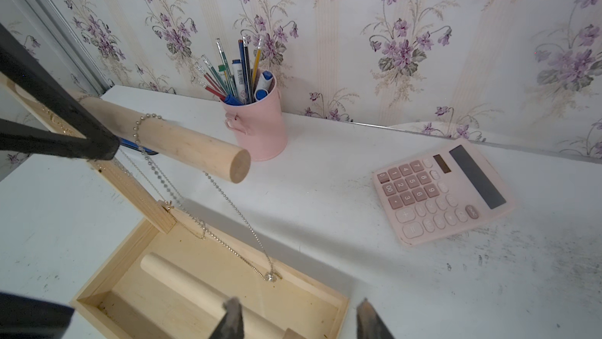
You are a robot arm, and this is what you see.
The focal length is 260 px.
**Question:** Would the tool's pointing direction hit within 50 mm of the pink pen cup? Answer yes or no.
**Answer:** No.

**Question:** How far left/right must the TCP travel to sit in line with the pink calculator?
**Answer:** Right 199 mm.

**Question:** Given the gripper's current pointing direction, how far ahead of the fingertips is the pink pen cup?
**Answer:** Approx. 321 mm.

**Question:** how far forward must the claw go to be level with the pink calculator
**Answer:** Approx. 243 mm.

